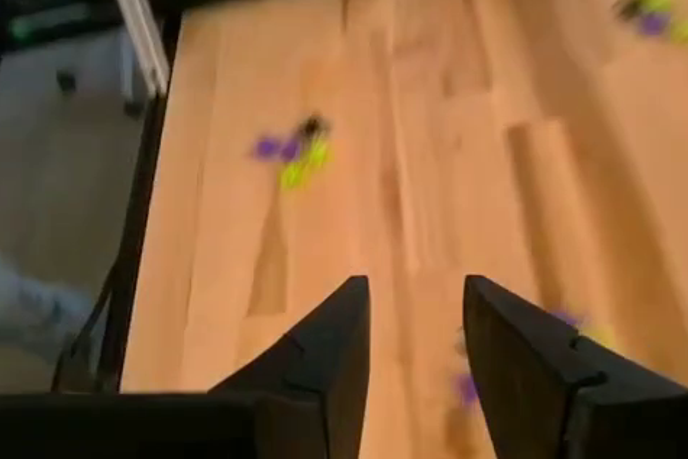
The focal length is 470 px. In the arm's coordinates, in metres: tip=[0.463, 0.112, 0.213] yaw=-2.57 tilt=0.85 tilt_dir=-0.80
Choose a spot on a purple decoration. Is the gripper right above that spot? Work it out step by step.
Purple decoration: at (653, 20)
Going straight down, the gripper lands at: (473, 394)
Error right in the picture: about 0.177 m
Error up in the picture: about 0.293 m
Picture right, in the arm's axes = (cos(yaw), sin(yaw)) = (cos(-2.57), sin(-2.57)) = (-0.841, -0.541)
Picture up, in the arm's axes = (-sin(yaw), cos(yaw)) = (0.541, -0.841)
Move = error right * picture right + error up * picture up = 0.177 * (-0.841, -0.541) + 0.293 * (0.541, -0.841) = (0.010, -0.342) m
Target = tip + move = (0.463, 0.112) + (0.010, -0.342) = (0.473, -0.230) m
Length of the move = sqrt(0.010^2 + (-0.342)^2) = 0.342 m
Lined up (within 0.02 m)? 0.342 >= 0.02, so no
